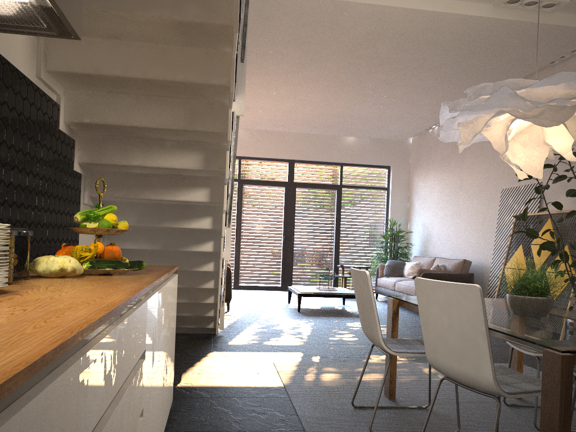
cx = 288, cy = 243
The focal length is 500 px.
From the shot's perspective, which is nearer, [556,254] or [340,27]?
[340,27]

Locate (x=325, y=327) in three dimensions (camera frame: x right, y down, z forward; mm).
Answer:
(480, 1074, 6393)

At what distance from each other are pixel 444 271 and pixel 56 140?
22.1ft

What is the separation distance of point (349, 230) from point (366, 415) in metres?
8.37

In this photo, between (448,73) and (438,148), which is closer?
(448,73)

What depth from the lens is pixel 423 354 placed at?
282 cm

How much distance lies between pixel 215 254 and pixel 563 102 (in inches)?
108

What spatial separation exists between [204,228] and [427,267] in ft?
21.1

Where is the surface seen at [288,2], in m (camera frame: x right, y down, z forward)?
(0.00, -2.37, 4.90)

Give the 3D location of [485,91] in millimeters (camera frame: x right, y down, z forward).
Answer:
(959, -738, 2417)

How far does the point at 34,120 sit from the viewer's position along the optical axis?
7.25ft

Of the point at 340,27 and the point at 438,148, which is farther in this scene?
the point at 438,148

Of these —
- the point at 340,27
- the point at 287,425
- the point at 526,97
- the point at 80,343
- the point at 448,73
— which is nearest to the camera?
the point at 80,343

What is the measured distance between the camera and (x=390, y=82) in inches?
282

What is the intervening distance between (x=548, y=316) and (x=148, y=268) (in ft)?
7.22

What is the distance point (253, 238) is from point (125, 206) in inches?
295

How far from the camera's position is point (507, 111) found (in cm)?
250

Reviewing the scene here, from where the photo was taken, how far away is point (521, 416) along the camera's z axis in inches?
126

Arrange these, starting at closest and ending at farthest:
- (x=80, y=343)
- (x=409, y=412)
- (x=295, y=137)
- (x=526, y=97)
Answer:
1. (x=80, y=343)
2. (x=526, y=97)
3. (x=409, y=412)
4. (x=295, y=137)

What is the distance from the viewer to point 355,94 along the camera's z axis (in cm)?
779

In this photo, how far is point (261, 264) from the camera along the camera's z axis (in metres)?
11.0

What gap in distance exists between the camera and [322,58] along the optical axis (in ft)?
20.7

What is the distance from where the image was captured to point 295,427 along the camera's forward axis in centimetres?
286
